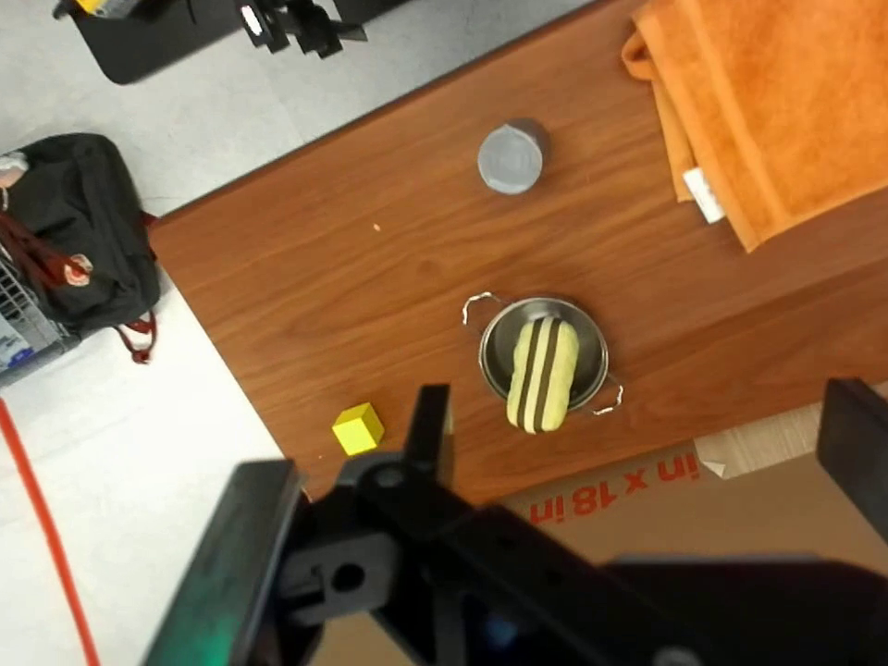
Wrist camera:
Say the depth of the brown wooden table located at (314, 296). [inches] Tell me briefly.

The brown wooden table located at (314, 296) is at a depth of 22.2 in.

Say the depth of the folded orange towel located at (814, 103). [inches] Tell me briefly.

The folded orange towel located at (814, 103) is at a depth of 17.3 in.

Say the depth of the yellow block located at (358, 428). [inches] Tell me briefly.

The yellow block located at (358, 428) is at a depth of 22.6 in.

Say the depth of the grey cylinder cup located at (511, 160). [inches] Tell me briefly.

The grey cylinder cup located at (511, 160) is at a depth of 17.3 in.

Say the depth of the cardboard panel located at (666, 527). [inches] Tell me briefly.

The cardboard panel located at (666, 527) is at a depth of 20.0 in.

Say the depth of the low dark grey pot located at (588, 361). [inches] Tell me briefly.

The low dark grey pot located at (588, 361) is at a depth of 20.9 in.

